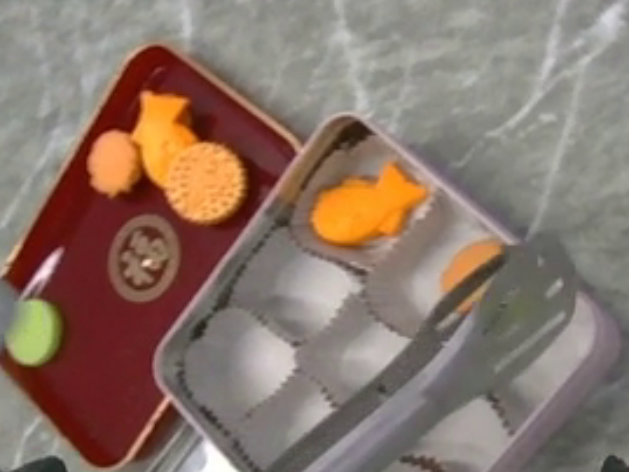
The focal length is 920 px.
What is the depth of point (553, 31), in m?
0.474
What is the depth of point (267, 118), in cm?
52.5
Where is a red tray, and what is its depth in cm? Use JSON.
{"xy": [99, 393], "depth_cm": 59.3}
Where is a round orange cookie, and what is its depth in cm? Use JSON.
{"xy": [209, 178], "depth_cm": 54.2}
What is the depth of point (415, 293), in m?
0.485
